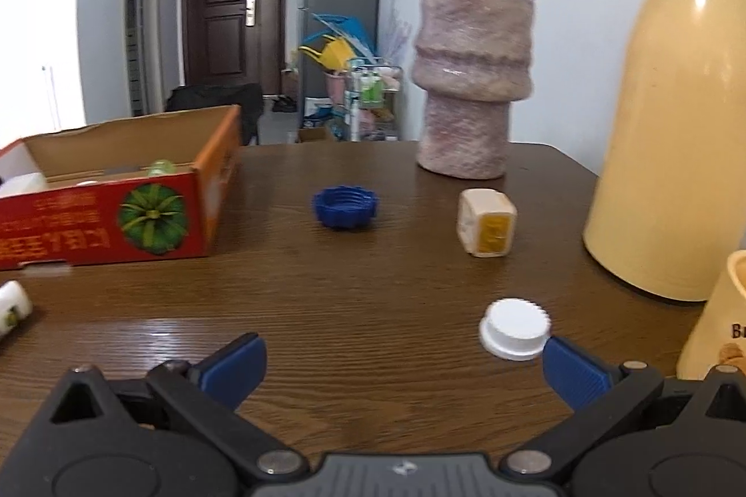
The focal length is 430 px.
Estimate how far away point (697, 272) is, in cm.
27.1
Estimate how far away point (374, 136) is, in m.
2.045
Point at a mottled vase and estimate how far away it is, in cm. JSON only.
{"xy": [473, 45], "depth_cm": 38.9}
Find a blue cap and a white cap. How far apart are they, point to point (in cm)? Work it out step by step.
Blue cap: at (343, 207), depth ≈ 36.8 cm
White cap: at (514, 326), depth ≈ 23.9 cm
Difference in the image plane ≈ 14.1 cm
Depth difference = 36.8 - 23.9 = 12.9 cm
Distance = √(difference in the image plane² + depth difference²) = √(14.1² + 12.9²) = 19.1 cm
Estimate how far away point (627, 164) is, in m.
0.290
